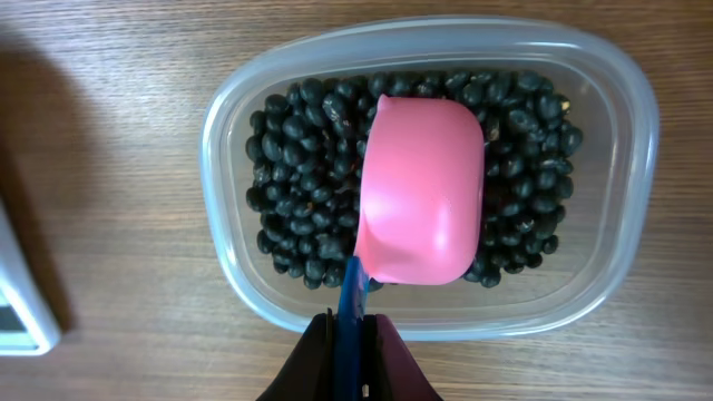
What's the overall length of the pink scoop? Round it. 7cm
distance camera the bowl
Round it. 12cm
I'd like to know the width of the pink scoop. Round it. 4cm
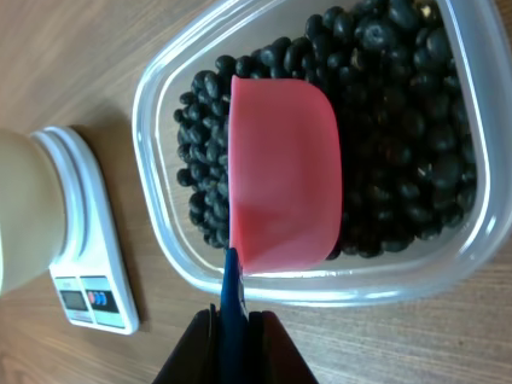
distance camera the bowl at pixel (265, 7)
Round it. 15cm
